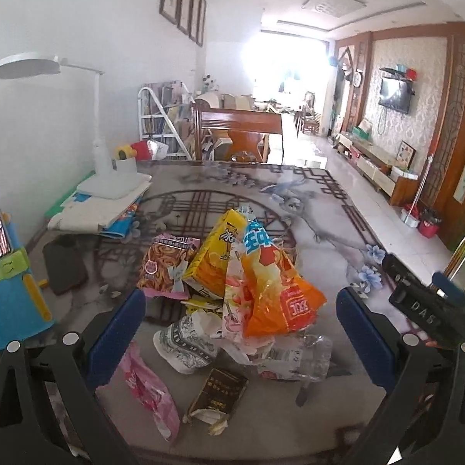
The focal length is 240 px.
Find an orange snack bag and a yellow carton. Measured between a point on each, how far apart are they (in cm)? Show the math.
Orange snack bag: pixel (291, 300), depth ≈ 24.3 cm
Yellow carton: pixel (214, 257), depth ≈ 32.1 cm
Offset in the image plane ≈ 9.8 cm
Depth offset = 32.1 - 24.3 = 7.8 cm
Distance = √(offset in the image plane² + depth offset²) = √(9.8² + 7.8²) = 12.5 cm
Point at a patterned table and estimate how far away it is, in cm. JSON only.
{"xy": [318, 203], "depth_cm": 65.1}
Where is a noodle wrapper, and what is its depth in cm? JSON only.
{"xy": [168, 265], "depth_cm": 34.7}
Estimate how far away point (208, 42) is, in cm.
272.3
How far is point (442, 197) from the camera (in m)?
1.778
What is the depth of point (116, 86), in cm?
80.6
